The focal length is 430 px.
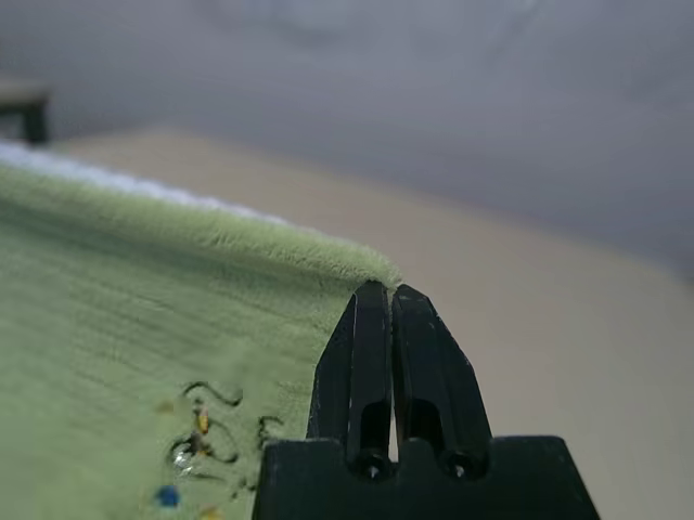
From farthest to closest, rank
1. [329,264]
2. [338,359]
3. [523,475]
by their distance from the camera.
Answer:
[329,264] → [338,359] → [523,475]

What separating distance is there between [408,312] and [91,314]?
0.404ft

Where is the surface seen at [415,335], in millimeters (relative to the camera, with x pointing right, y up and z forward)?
(16, -16, 95)

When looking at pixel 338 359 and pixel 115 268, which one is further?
pixel 115 268

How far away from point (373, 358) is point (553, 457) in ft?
0.122

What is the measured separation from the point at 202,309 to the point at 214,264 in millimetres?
18

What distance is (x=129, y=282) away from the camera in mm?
153

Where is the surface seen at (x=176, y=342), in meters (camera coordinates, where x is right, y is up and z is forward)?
(-0.061, -0.029, 0.155)

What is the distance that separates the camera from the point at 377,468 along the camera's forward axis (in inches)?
2.59

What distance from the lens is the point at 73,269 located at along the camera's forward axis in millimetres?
156

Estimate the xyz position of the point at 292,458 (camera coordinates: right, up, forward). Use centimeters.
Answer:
(-0.7, -2.8, 6.2)

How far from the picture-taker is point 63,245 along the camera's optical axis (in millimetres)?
154

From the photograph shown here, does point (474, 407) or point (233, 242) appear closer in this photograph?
point (474, 407)

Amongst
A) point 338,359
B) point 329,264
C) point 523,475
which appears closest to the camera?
point 523,475

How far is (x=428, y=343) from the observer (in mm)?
92

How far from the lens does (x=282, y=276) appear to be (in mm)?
141

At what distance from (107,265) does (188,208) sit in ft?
0.142

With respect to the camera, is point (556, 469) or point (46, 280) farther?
point (46, 280)

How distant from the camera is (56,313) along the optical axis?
161 mm

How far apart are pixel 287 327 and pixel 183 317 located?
39 mm

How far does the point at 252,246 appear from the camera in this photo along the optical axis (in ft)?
0.443

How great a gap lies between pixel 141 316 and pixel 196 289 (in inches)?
0.98

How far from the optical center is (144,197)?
13.7 centimetres
